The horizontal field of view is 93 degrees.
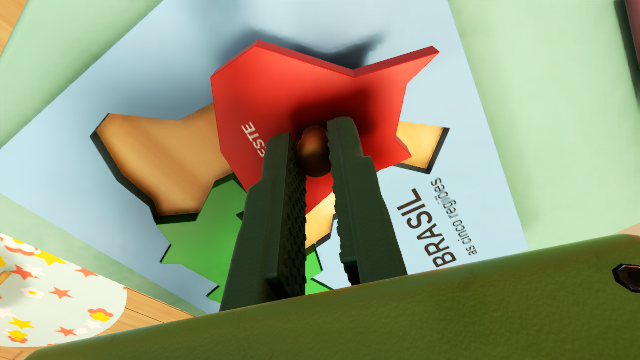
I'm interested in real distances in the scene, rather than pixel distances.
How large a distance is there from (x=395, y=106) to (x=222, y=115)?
2.93 inches

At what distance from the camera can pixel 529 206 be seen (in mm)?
271

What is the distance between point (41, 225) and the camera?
26.4 cm

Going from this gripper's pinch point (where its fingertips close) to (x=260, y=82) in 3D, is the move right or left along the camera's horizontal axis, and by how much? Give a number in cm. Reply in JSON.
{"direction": "left", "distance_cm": 2.1}

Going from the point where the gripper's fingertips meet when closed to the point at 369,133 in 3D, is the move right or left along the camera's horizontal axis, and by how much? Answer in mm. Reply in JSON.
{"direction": "right", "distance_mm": 25}

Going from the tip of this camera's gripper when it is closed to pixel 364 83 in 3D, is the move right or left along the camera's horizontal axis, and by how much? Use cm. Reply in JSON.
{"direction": "right", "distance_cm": 2.1}

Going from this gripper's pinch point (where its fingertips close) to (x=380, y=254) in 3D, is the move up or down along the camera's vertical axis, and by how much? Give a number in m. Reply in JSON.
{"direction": "down", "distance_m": 0.040}

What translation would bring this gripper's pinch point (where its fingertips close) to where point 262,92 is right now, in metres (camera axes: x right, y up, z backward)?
(-0.021, 0.012, 0.019)

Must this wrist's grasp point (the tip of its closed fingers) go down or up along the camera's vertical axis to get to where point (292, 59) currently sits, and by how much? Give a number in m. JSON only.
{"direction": "up", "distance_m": 0.023}

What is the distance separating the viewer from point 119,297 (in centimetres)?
167.2

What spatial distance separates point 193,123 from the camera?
19.8cm

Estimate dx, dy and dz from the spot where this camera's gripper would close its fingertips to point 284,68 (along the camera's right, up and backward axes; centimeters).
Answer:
(-1.1, 2.0, 2.5)

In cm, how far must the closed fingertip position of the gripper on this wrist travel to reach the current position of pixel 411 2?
8.2

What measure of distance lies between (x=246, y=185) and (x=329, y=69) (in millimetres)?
71

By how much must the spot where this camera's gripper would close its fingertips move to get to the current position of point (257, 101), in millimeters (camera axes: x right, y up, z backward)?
(-24, 9, 17)

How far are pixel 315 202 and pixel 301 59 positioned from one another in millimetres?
74

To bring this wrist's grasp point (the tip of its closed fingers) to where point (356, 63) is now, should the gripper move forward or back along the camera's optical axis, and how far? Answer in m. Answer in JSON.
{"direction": "forward", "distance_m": 0.026}

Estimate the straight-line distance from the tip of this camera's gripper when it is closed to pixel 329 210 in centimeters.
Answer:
11.6

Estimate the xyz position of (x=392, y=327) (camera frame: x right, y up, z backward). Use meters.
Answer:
(0.010, -0.020, -0.042)

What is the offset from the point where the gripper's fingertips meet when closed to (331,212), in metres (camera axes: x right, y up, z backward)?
(0.012, -0.051, -0.106)
